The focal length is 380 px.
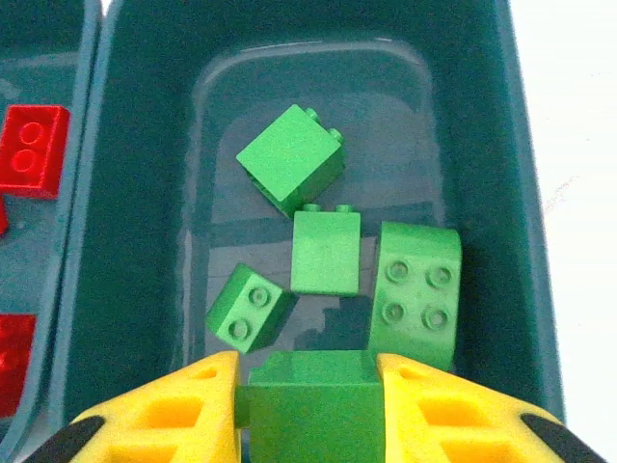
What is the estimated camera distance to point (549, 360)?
0.11 m

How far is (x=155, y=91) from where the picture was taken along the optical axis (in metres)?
0.19

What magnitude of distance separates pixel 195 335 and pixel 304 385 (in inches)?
4.95

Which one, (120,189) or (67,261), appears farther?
(120,189)

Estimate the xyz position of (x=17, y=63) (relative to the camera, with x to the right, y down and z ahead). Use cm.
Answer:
(-18.2, -10.8, 23.8)

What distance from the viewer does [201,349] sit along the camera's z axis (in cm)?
18.8

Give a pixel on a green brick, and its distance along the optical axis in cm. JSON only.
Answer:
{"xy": [311, 391], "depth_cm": 7.8}

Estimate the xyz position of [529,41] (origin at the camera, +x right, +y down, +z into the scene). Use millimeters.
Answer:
(125, -106, 208)

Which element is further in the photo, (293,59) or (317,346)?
(293,59)

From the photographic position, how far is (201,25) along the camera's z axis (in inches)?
7.79

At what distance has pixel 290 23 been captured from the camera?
0.677 ft

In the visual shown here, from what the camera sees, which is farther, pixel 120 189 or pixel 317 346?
pixel 317 346

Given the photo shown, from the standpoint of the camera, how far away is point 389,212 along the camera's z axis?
0.638 feet

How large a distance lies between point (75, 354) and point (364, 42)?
20.4cm

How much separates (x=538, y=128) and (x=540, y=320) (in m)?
0.12

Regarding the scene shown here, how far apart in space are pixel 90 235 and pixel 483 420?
0.14 meters

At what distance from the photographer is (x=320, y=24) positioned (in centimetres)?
20.7

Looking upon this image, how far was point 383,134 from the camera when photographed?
20.5 centimetres
